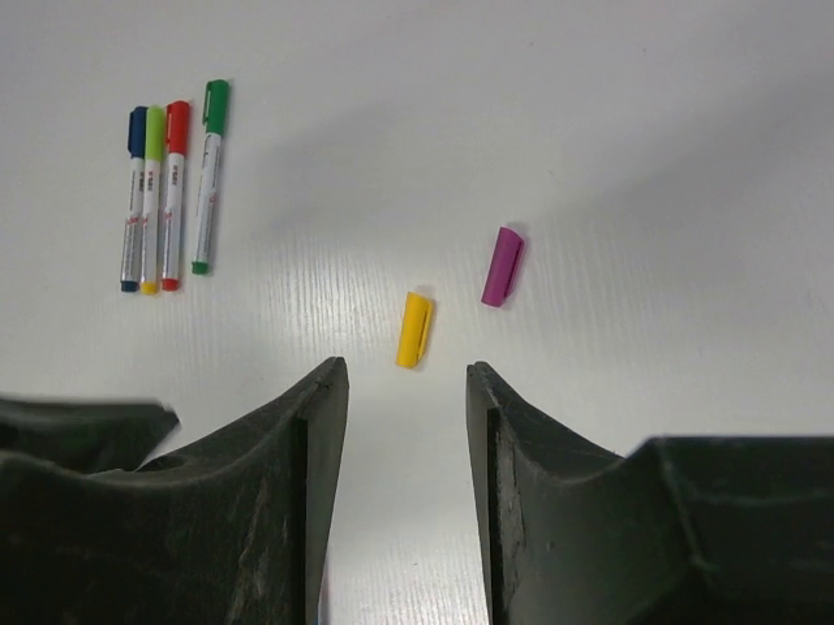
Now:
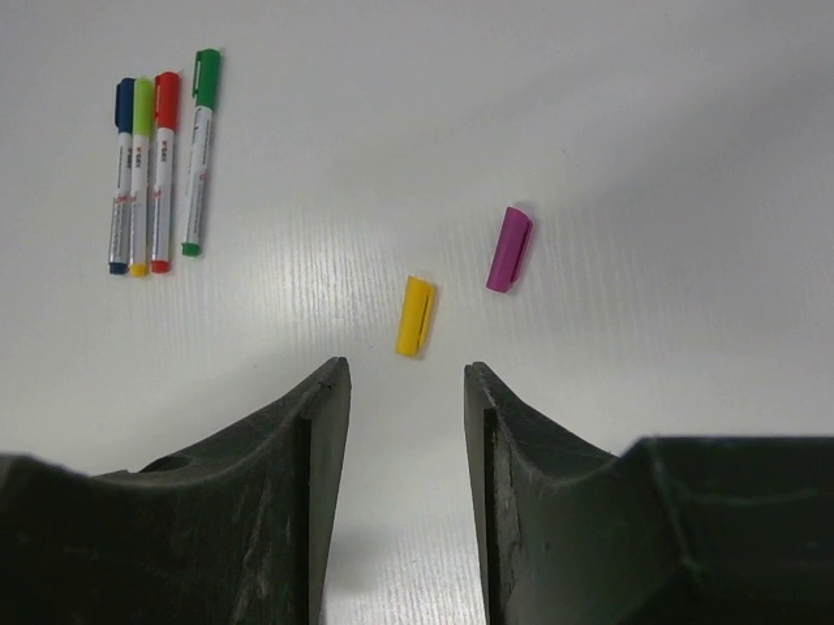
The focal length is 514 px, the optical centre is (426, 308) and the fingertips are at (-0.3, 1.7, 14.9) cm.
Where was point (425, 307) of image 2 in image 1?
[424, 321]
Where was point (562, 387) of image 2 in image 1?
[554, 395]
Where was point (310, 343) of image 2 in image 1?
[314, 356]
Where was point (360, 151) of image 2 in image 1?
[362, 174]
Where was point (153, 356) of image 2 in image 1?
[162, 369]
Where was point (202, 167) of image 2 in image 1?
[212, 190]
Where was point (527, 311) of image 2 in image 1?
[520, 324]
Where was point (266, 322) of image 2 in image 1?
[272, 336]
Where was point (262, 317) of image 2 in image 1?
[268, 331]
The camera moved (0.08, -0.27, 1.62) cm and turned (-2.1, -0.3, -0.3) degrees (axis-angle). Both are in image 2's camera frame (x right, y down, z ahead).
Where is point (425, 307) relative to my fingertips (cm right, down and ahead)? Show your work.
In image 1: (424, 321)
Lens distortion: small
Corrected for the turn = (424, 321) rotated by (2.1, 0.3, 0.3) degrees = (427, 302)
Parallax in y = 302 - 307 = -5 px, too small to triangulate
Depth ≈ 27.1 cm
Right of the camera = (x - centre x) * depth / focal length = (425 - 426) * 27.1 / 514 = -0.1 cm
Down from the camera = (y - centre y) * depth / focal length = (307 - 308) * 27.1 / 514 = -0.1 cm
From the fingertips = (right, down, depth) - fingertips = (-0.1, -0.1, 27.1) - (-0.3, 1.7, 14.9) = (0.2, -1.8, 12.2) cm
If I closed now, would that point be between the fingertips? no
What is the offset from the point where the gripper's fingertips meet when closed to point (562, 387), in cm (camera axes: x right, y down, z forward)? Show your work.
In image 1: (554, 395)
Lens distortion: small, but there's too little parallax to triangulate reliably
Depth ≈ 24.6 cm
Right of the camera = (x - centre x) * depth / focal length = (562 - 426) * 24.6 / 514 = 6.5 cm
Down from the camera = (y - centre y) * depth / focal length = (387 - 308) * 24.6 / 514 = 3.8 cm
From the fingertips = (right, down, depth) - fingertips = (6.5, 3.8, 24.6) - (-0.3, 1.7, 14.9) = (6.8, 2.1, 9.7) cm
If I closed now, would that point be between the fingertips? no
